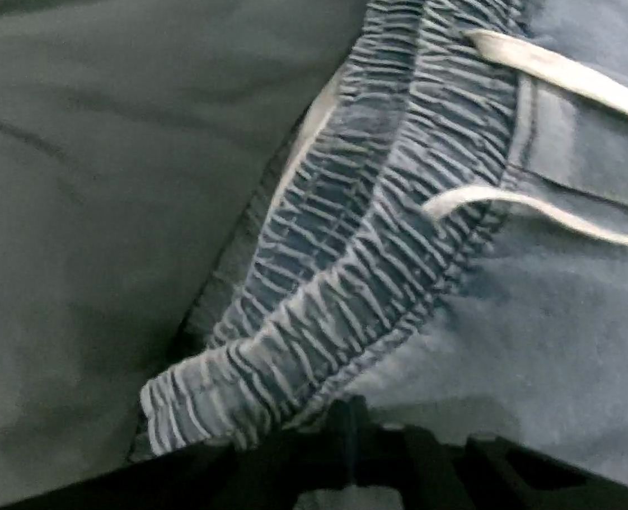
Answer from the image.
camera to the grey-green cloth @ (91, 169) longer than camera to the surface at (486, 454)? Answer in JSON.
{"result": true}
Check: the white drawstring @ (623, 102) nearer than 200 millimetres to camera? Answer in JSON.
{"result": true}
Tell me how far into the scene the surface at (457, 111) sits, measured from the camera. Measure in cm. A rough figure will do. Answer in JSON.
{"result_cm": 12}
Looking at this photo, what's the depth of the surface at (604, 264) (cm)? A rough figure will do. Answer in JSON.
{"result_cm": 10}
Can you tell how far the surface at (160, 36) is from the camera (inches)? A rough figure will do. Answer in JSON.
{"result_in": 4}
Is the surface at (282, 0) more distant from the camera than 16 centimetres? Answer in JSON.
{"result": false}
